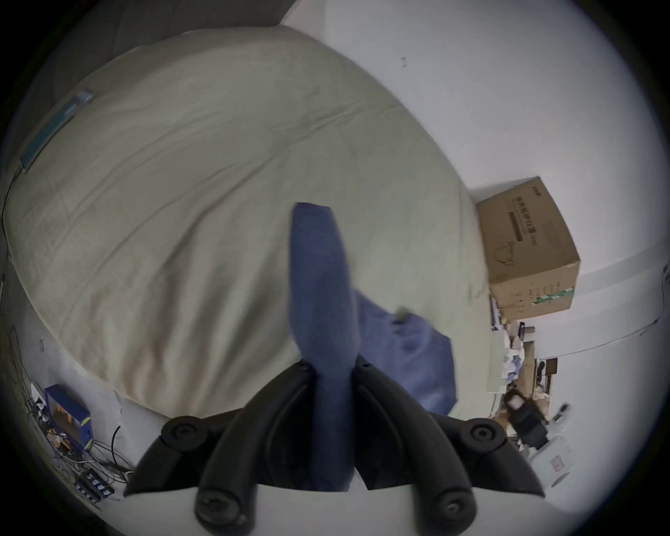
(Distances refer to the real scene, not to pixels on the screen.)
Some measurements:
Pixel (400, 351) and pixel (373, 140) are 43.3 cm apart.
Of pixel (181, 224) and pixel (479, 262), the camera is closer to pixel (181, 224).
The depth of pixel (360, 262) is 27.3 cm.
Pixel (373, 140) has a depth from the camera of 38.8 cm.
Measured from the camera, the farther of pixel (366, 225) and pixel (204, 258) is pixel (366, 225).
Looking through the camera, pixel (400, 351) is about 26.8 cm away.
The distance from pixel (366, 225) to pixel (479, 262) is 68.6 cm.
